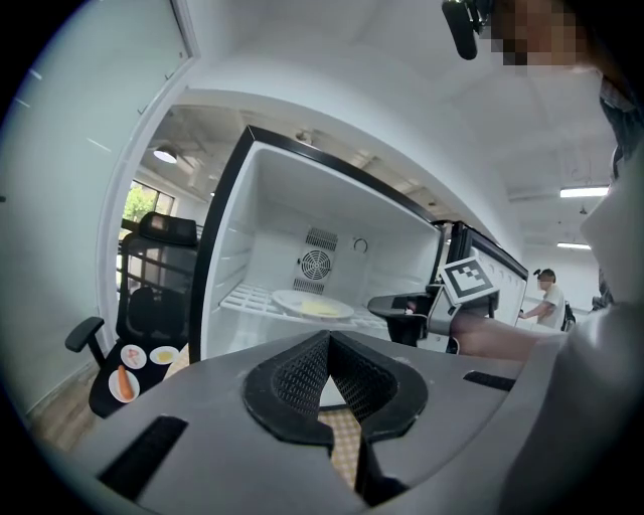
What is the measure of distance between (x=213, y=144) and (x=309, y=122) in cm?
351.0

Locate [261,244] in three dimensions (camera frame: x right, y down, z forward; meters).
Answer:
(-0.165, -0.031, 0.367)

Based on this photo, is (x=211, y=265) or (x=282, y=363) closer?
(x=282, y=363)

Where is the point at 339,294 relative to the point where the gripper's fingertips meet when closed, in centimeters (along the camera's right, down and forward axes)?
(3.2, 5.9, 33.9)

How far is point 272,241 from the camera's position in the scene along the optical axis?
375 millimetres

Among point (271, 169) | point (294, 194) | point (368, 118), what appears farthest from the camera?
point (368, 118)

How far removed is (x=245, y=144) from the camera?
0.518 ft

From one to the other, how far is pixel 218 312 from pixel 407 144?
1.73 meters

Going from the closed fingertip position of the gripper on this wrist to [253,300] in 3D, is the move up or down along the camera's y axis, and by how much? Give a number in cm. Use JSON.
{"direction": "down", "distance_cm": 2.6}

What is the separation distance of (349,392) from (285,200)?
36.5 centimetres

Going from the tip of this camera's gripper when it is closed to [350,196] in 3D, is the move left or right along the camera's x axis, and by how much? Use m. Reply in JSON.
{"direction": "right", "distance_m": 0.034}

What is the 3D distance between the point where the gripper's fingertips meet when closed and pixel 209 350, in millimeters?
218

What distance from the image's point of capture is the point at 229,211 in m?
0.17

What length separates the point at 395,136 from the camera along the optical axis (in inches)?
42.66

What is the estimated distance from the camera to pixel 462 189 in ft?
4.63

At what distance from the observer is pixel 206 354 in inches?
6.61

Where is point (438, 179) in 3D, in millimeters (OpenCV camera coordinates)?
(1152, -801, 1259)

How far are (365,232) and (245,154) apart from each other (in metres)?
0.36

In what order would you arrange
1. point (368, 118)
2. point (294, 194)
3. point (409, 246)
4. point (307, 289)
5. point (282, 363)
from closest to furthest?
point (282, 363) → point (294, 194) → point (409, 246) → point (307, 289) → point (368, 118)

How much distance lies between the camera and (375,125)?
40.23 inches

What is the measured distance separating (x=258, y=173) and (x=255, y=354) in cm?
23.4

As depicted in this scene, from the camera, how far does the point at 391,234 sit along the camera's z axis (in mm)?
378

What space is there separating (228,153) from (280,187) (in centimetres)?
436.2

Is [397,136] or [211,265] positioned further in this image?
[397,136]

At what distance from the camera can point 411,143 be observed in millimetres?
1137

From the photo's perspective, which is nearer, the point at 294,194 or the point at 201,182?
the point at 294,194

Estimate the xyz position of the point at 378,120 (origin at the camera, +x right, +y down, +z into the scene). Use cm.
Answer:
(46.1, -120.5, 102.7)
